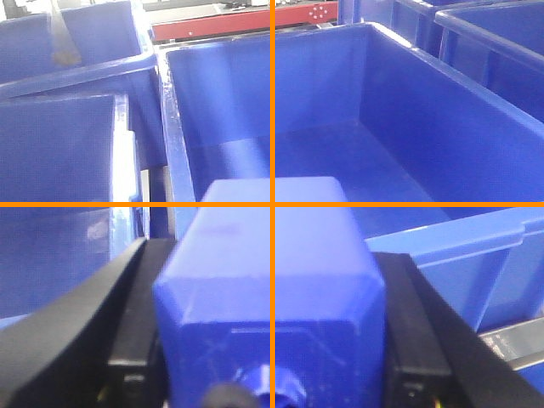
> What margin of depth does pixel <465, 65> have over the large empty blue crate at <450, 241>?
Approximately 14.0in.
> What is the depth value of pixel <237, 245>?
Approximately 3.4in.
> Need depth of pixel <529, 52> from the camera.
Approximately 20.9in.
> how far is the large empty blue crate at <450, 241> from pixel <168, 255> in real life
Approximately 9.5in.
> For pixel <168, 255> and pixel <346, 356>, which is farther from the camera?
Pixel <168, 255>.
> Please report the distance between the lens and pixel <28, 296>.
Approximately 18.7in.
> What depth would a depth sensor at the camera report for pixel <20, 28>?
Approximately 30.3in.
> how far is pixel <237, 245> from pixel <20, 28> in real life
Approximately 34.0in.
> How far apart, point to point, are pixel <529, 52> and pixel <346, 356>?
Approximately 23.3in.
